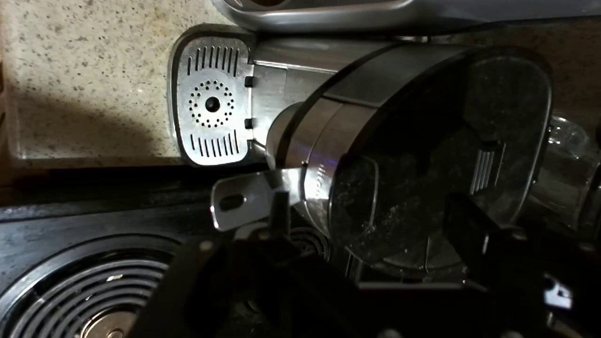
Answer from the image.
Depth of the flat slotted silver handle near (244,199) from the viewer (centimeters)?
Approx. 17.2 centimeters
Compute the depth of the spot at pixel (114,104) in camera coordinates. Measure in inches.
Approx. 14.7 inches
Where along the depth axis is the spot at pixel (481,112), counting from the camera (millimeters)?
Approx. 207 millimeters
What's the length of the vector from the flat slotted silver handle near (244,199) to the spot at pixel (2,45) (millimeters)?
Approx. 305 millimeters
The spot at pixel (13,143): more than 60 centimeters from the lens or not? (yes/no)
No
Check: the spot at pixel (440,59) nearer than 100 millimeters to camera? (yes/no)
No
